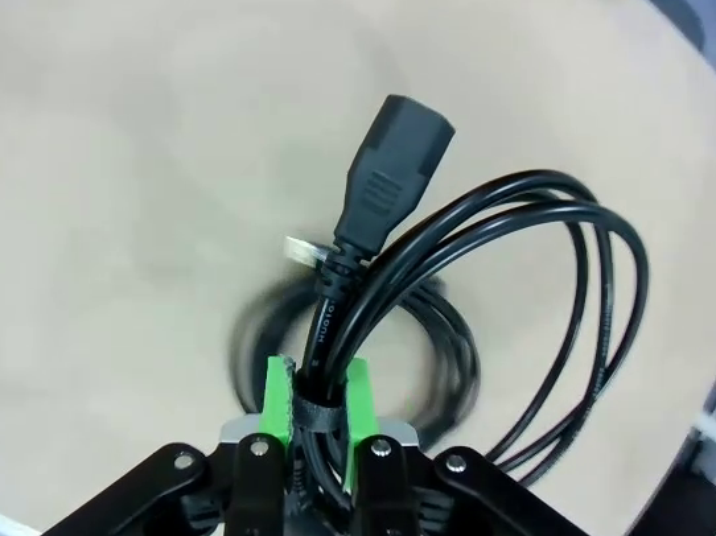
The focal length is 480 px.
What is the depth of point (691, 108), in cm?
30.5
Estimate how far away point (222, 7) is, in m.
0.251
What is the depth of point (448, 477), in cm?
9.1
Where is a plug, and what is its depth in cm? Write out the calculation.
Position in the image: (404, 143)
Edges: (352, 245), (424, 106)
Span in the image = sqrt((424 - 352)**2 + (245 - 106)**2) = 157 px
Actual span ~ 4.1 cm
Depth = focal length * actual span / span in the image = 480 * 4.1 / 157 = 12.5 cm
